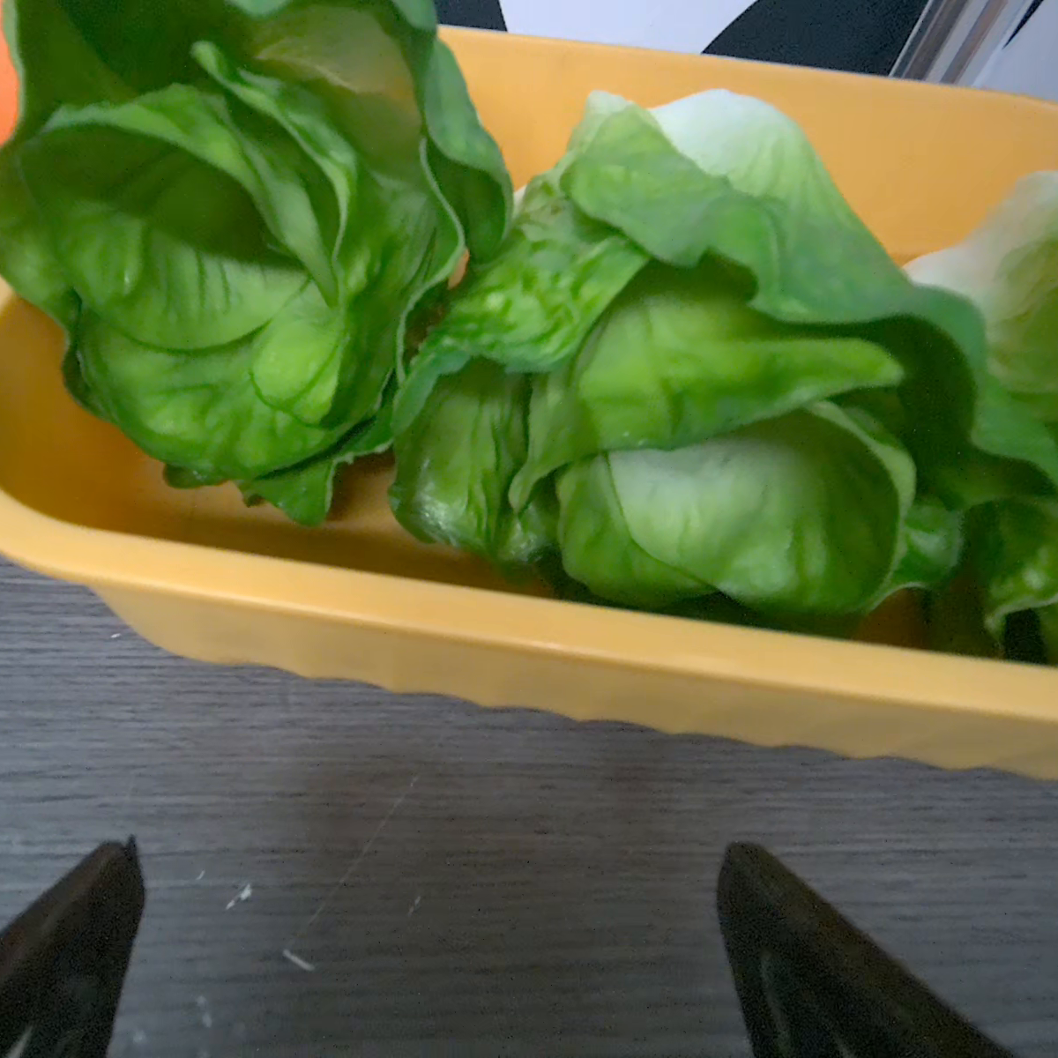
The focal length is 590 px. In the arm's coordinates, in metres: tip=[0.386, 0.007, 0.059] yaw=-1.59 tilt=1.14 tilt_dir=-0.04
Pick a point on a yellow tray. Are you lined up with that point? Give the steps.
Yellow tray: pixel (339, 600)
Where the gripper would land, going straight down: (441, 918)
Error right in the picture ~ -0.019 m
Error up in the picture ~ 0.033 m
Picture right, in the arm's axes = (cos(yaw), sin(yaw)) = (cos(-1.59), sin(-1.59)) = (-0.019, -1.000)
Picture up, in the arm's axes = (-sin(yaw), cos(yaw)) = (1.000, -0.019)
Move = error right * picture right + error up * picture up = -0.019 * (-0.019, -1.000) + 0.033 * (1.000, -0.019) = (0.033, 0.018) m
Target = tip + move = (0.386, 0.007) + (0.033, 0.018) = (0.419, 0.025) m
Length of the move = sqrt(0.033**2 + 0.018**2) = 0.038 m
Lined up (within 0.02 m)? 0.038 >= 0.02, so no
